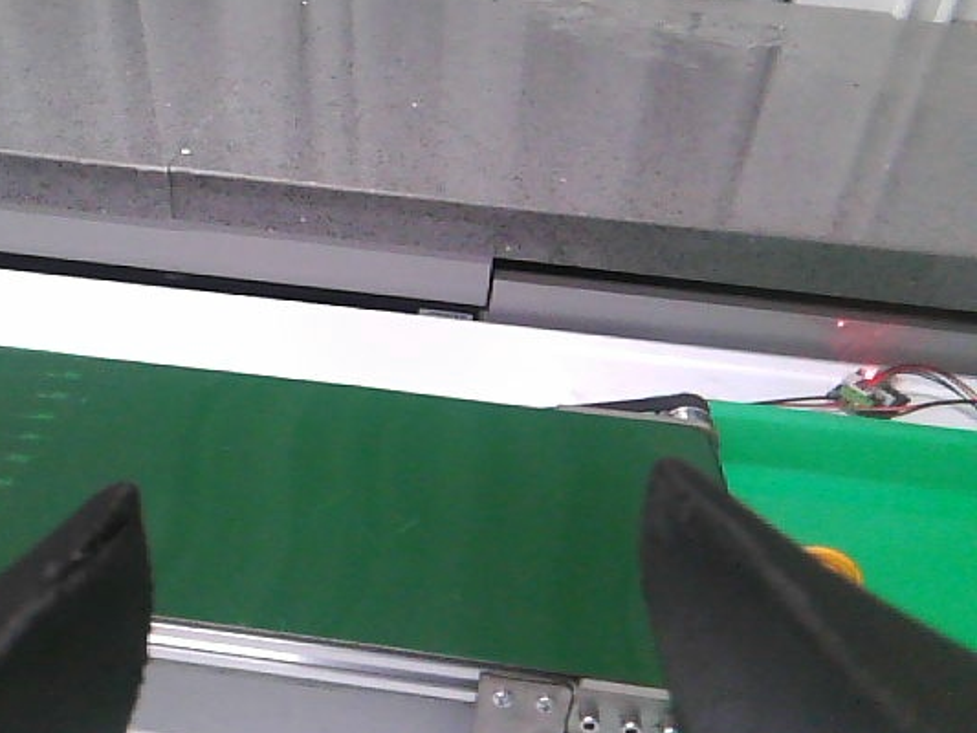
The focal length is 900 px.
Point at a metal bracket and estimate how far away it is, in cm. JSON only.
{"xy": [523, 711], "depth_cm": 33.8}
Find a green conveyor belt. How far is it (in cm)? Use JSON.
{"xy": [340, 514], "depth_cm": 39.0}
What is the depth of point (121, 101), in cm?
69.8
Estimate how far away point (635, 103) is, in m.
0.766
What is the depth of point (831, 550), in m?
0.472
